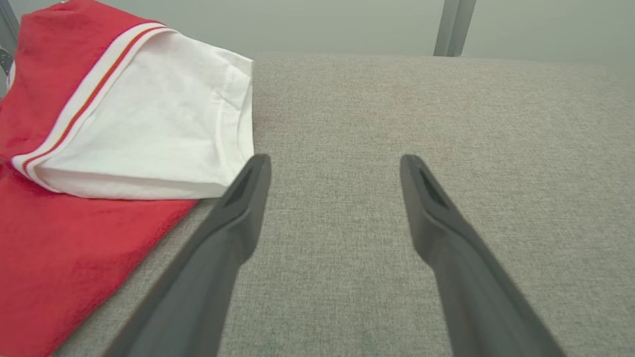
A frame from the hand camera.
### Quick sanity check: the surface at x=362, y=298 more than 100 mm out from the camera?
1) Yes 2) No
1

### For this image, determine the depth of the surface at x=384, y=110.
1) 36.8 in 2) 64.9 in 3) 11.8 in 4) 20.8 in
3

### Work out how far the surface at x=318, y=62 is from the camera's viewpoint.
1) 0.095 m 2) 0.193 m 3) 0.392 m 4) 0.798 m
3

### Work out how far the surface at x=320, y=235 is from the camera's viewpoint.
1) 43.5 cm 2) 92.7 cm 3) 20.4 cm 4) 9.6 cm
3

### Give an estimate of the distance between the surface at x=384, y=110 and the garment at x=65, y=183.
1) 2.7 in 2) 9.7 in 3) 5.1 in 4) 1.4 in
2

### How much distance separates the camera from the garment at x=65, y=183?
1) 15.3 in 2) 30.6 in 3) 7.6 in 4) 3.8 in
3

